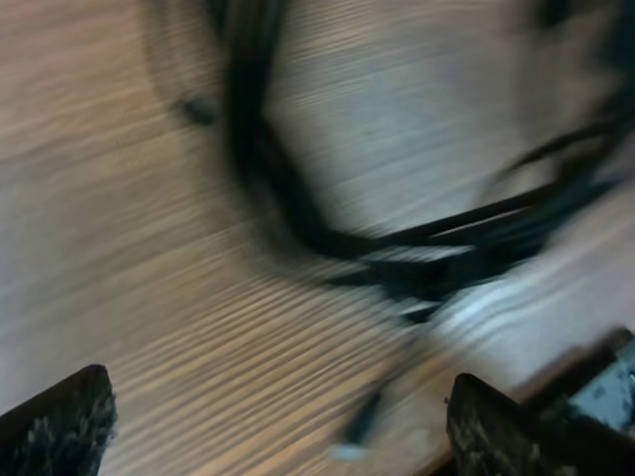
The surface at (62, 206) closer than the surface at (590, 159)? Return a boolean. -> True
Give the depth of the surface at (282, 56) relative to the camera. Use centimetres. A rough figure will do. Leave out the unit. -> 26
Are the camera and the surface at (525, 299) less than 20 centimetres apart? Return a boolean. -> False
Determine whether the surface at (271, 98) is located at a distance greater than 15 centimetres from the camera. Return a boolean. -> True
the surface at (122, 53) or the surface at (281, 159) nearer to camera -> surface at (122, 53)
